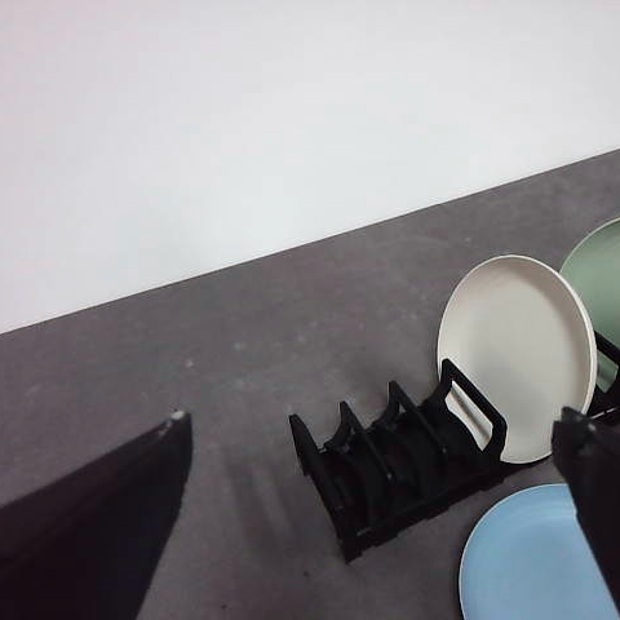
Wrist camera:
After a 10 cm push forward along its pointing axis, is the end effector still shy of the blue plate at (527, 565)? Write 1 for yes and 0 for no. 1
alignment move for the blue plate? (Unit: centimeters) 13.0 cm to the right and 30.8 cm down.
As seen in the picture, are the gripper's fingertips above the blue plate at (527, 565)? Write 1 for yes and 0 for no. 1.
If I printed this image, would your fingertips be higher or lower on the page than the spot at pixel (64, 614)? Higher.
